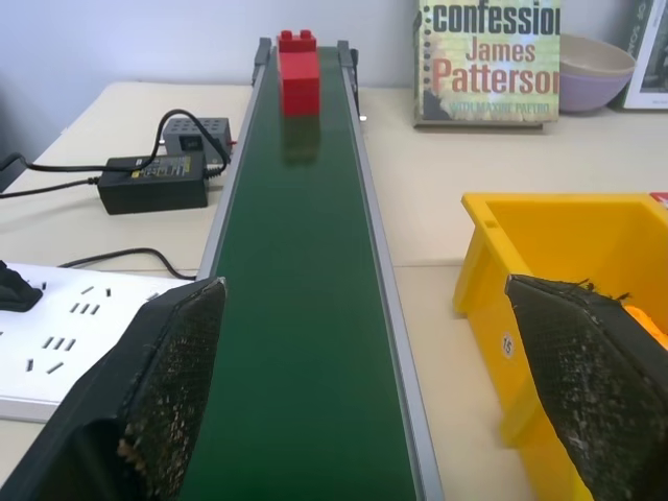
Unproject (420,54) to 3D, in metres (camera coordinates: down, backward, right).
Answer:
(-0.237, -0.491, 0.104)

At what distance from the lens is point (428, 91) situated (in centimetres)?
49.3

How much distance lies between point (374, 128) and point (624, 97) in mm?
366

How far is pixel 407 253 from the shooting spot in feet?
1.065

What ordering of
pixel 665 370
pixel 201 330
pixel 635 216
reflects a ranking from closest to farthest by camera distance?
pixel 665 370
pixel 201 330
pixel 635 216

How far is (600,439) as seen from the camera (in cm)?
6.9

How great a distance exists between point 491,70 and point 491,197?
12.82 inches

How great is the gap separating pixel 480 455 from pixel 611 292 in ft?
0.486

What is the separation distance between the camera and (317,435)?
14.4cm

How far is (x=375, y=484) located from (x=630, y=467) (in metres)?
0.087

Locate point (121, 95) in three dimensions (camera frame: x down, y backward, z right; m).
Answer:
(-0.222, -0.577, -0.299)

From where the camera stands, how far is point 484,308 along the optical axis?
239 mm

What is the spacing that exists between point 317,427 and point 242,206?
0.485 feet

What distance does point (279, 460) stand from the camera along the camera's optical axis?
0.136 metres

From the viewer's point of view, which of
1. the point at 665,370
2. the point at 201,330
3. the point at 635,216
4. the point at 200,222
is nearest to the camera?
the point at 665,370

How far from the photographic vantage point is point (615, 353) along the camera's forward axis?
0.211ft

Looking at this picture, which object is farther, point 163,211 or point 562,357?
point 163,211

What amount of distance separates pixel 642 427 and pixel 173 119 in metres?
0.462

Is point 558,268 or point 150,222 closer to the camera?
point 558,268

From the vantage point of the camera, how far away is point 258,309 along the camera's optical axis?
18.7 cm

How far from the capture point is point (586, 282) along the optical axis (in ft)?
0.911

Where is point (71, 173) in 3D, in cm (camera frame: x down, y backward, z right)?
(-7.9, -41.1, -26.4)

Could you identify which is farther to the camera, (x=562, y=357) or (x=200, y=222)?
(x=200, y=222)
